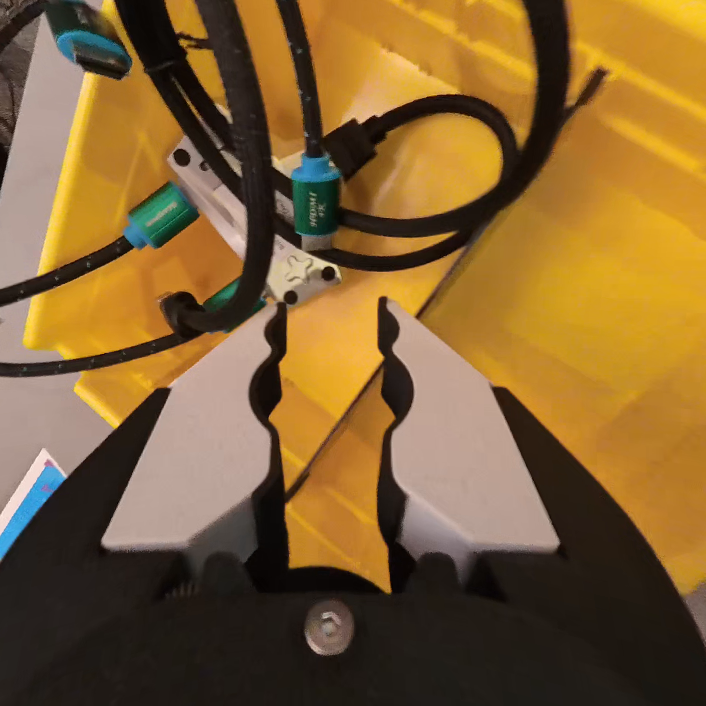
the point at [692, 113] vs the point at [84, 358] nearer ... The point at [692, 113].
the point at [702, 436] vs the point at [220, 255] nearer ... The point at [702, 436].
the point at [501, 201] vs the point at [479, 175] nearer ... The point at [501, 201].
